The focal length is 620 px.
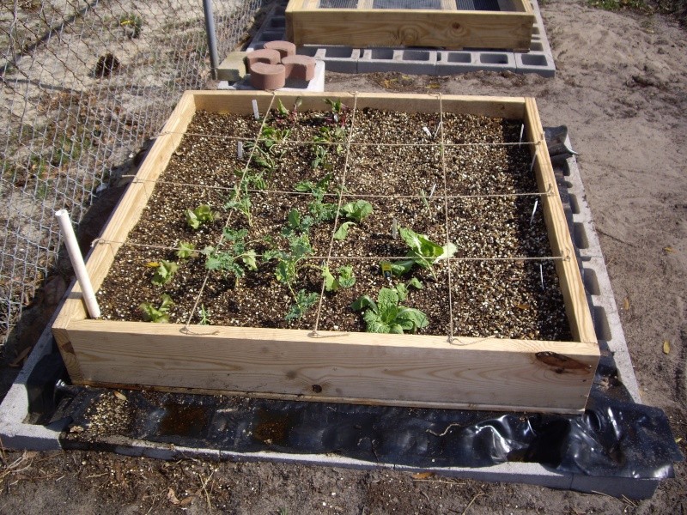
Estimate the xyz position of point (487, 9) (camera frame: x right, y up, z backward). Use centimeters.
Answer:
(128, 222, -554)

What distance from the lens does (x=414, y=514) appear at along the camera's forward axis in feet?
7.74

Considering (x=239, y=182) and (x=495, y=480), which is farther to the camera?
(x=239, y=182)

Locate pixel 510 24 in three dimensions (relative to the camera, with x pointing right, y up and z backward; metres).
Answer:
(1.41, 1.96, -5.23)

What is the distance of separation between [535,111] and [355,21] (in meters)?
2.17

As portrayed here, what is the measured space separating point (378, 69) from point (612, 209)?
90.4 inches

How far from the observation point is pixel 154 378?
8.57 feet

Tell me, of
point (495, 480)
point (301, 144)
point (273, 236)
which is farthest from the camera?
point (301, 144)

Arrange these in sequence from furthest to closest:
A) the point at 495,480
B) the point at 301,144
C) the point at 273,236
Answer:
the point at 301,144 > the point at 273,236 > the point at 495,480

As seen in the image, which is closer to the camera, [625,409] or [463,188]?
[625,409]

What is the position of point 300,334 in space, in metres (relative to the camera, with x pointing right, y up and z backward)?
(-0.17, -0.30, -2.43)

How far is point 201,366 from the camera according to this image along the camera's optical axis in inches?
100

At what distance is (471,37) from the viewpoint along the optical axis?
5371 mm

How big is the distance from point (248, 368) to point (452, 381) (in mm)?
826

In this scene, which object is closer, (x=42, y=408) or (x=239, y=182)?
(x=42, y=408)

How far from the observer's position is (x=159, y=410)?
2.57 m

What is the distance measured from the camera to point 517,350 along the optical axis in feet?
7.69

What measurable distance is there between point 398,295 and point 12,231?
242 centimetres

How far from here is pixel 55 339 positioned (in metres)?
2.61

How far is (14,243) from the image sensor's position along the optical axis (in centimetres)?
360

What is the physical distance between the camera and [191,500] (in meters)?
2.40

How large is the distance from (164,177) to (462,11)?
313 centimetres

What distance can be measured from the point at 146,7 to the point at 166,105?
7.14 ft
